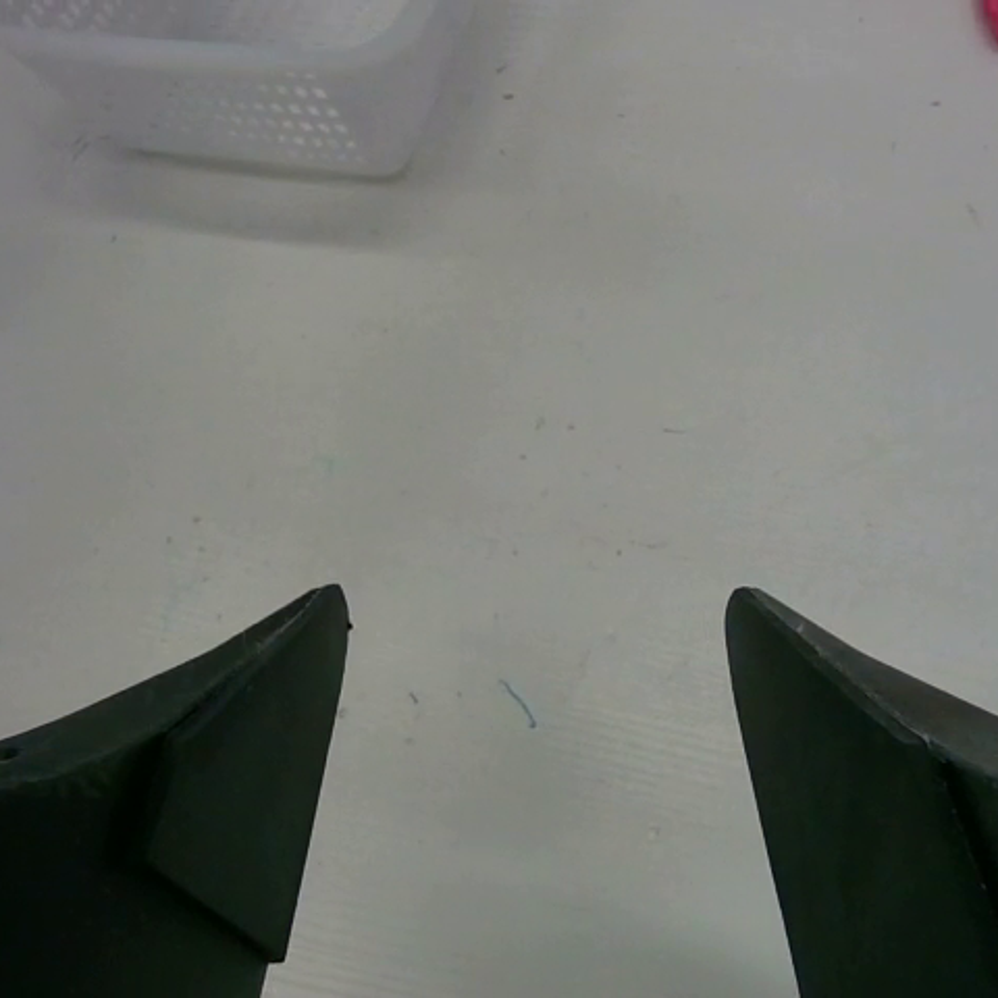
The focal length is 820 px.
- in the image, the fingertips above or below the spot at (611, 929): above
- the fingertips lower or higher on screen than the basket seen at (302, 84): lower
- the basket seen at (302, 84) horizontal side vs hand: left
